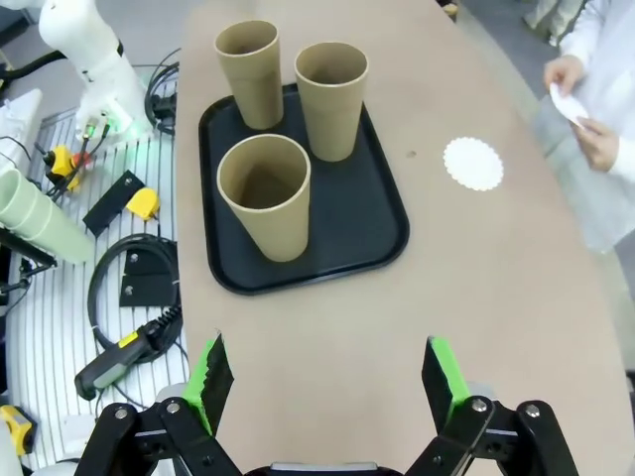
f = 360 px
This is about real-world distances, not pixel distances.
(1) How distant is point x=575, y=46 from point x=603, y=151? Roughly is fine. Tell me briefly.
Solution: Around 9 inches.
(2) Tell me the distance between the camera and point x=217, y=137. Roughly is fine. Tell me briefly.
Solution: Looks like 21 inches.
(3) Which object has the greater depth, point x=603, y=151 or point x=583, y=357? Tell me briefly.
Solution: It would be point x=603, y=151.
